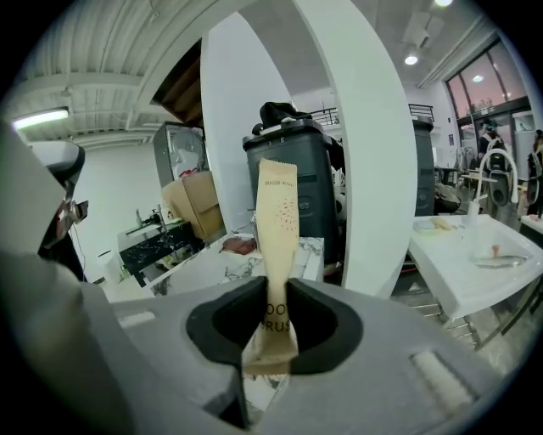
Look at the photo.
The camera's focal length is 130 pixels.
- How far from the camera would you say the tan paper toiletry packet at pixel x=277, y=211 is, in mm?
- 118 mm
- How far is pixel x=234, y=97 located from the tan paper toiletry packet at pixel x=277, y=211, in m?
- 1.37 m
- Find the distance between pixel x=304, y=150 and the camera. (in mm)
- 671 mm
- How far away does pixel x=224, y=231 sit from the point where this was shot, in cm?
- 103 cm
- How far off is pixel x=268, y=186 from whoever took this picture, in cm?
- 13 cm
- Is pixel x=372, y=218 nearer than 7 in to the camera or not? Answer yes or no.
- no
